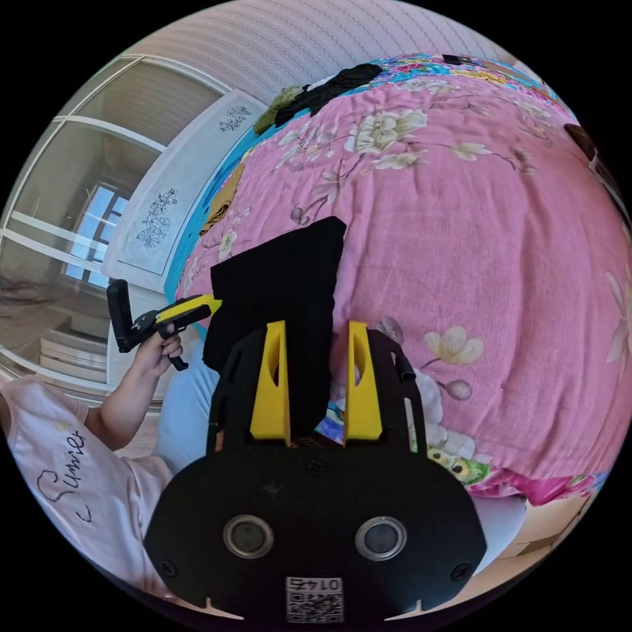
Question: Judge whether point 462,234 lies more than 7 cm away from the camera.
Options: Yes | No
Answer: Yes

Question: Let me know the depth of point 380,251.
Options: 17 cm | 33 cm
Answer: 17 cm

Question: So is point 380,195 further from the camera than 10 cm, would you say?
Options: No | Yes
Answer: Yes

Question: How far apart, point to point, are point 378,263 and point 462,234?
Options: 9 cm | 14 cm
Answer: 9 cm

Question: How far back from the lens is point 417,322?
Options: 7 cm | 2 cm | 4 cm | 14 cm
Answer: 14 cm

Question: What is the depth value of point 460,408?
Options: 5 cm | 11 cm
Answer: 11 cm

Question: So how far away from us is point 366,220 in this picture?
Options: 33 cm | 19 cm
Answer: 19 cm

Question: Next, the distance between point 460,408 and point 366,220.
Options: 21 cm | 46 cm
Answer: 21 cm

